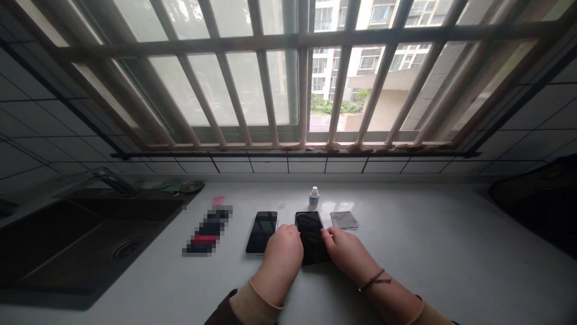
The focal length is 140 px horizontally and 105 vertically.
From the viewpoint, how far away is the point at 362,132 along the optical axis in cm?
49.1

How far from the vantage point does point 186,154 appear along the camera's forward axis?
22.79 inches

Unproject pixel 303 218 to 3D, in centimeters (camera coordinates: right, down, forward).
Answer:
(3.2, 23.1, 45.3)

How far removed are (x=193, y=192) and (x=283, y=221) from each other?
41.1cm

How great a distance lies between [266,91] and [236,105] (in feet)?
0.365

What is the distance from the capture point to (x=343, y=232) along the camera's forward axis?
1.141 ft

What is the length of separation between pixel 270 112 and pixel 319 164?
311 millimetres

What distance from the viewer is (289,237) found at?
1.049 feet

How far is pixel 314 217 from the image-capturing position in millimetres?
462

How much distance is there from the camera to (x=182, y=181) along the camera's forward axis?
0.641m

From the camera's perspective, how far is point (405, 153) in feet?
1.719

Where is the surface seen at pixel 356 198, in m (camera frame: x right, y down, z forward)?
(0.231, 0.169, 0.526)

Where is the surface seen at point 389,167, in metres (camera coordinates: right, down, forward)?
(0.384, 0.025, 0.577)

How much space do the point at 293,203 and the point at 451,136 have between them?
62.4cm

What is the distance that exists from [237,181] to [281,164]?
0.718 feet

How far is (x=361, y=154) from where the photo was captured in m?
0.532

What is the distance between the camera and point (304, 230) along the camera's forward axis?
0.426 m
